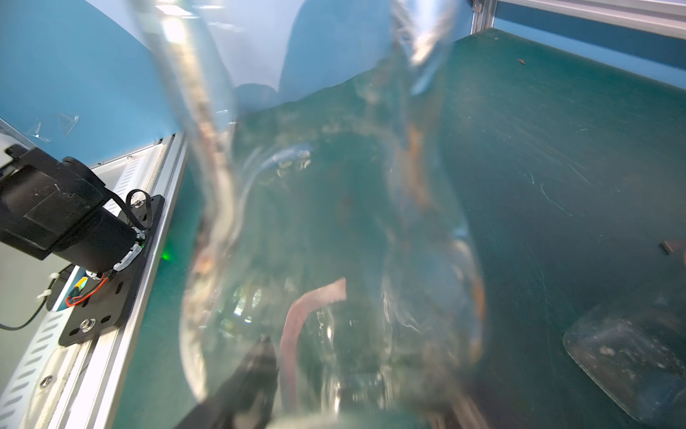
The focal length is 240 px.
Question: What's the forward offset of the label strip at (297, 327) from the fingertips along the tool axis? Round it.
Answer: Still 9 cm.

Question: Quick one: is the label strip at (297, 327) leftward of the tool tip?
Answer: Yep.

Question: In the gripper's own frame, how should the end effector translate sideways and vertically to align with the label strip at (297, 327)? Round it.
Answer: You'd move 5 cm left and 12 cm down.

